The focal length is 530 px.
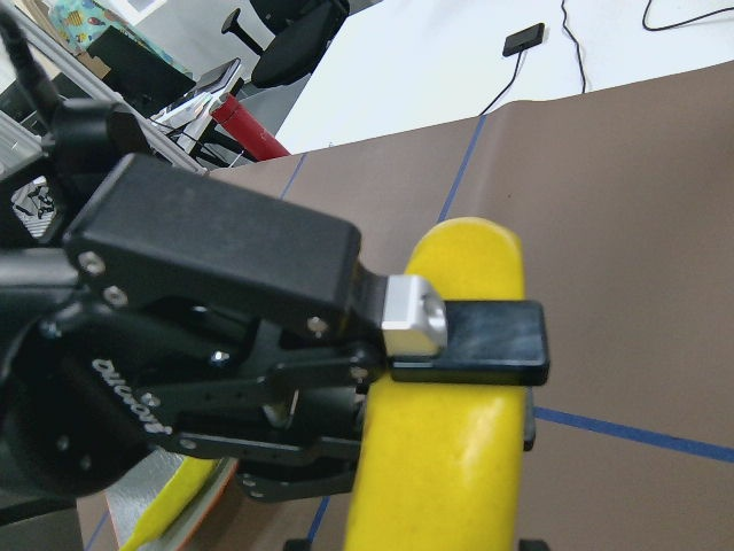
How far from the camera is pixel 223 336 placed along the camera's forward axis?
0.450 feet

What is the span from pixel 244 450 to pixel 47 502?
0.10 m

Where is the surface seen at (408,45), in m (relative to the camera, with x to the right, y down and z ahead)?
(0.098, -0.539, 1.250)

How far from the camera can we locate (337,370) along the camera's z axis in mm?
133

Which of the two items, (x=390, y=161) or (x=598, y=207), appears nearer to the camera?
(x=598, y=207)

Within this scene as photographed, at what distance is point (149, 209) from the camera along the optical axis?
120 millimetres

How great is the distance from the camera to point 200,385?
139mm

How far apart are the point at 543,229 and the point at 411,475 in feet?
1.62

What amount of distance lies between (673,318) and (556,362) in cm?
10.2

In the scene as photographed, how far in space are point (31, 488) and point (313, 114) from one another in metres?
1.32

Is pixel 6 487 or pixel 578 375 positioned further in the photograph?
pixel 578 375

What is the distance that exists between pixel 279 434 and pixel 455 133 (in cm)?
66.8

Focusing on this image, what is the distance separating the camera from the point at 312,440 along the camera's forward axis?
0.545 feet

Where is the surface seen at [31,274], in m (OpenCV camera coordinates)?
(-0.090, 0.000, 0.141)

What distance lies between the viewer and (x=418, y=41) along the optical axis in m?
1.23

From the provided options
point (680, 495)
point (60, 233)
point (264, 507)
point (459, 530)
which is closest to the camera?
point (459, 530)

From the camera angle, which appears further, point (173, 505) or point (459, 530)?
point (173, 505)

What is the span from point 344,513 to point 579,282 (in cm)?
32.5

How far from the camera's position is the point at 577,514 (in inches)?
15.88

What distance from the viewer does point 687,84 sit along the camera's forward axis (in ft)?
1.83

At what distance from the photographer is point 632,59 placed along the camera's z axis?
78.0 centimetres

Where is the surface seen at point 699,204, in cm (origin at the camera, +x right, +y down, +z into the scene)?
(30.1, -6.2, 47.8)

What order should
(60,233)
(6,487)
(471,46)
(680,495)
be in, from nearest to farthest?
(6,487) < (60,233) < (680,495) < (471,46)
